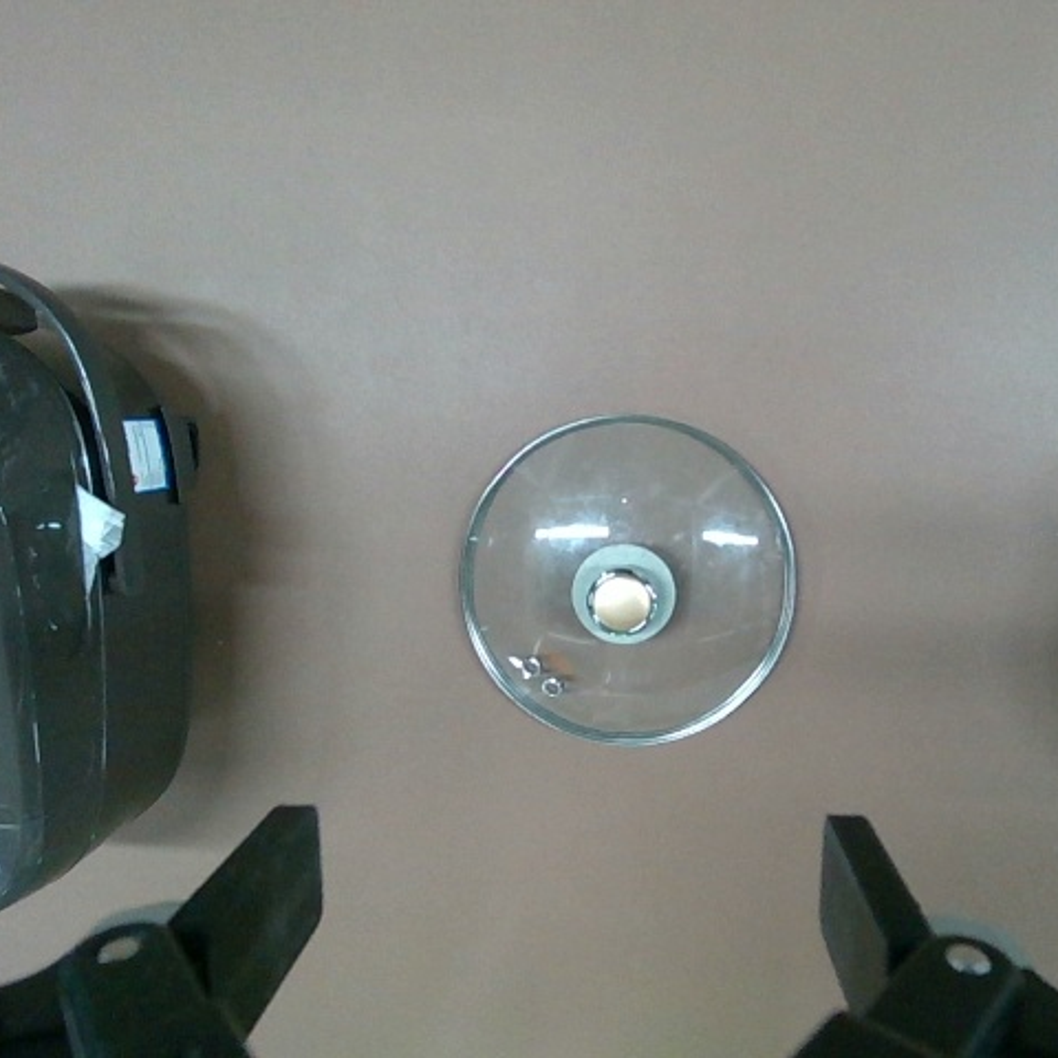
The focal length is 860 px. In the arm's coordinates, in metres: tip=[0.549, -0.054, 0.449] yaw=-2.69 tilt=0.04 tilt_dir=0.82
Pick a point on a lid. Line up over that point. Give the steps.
Lid: pixel (627, 552)
Where the gripper would land: (636, 567)
Offset right in the image: about -0.007 m
Offset up in the image: about 0.009 m
Image right, in the arm's axes = (cos(yaw), sin(yaw)) = (cos(-2.69), sin(-2.69)) = (-0.900, -0.436)
Image up, in the arm's axes = (-sin(yaw), cos(yaw)) = (0.436, -0.900)
Move = offset right * image right + offset up * image up = -0.007 * (-0.900, -0.436) + 0.009 * (0.436, -0.900) = (0.010, -0.005) m
Target = tip + move = (0.549, -0.054) + (0.010, -0.005) = (0.559, -0.059) m
Distance to move = sqrt(0.010^2 + (-0.005)^2) = 0.011 m
Lined up before the move (within 0.02 m)? 0.011 < 0.02, so yes
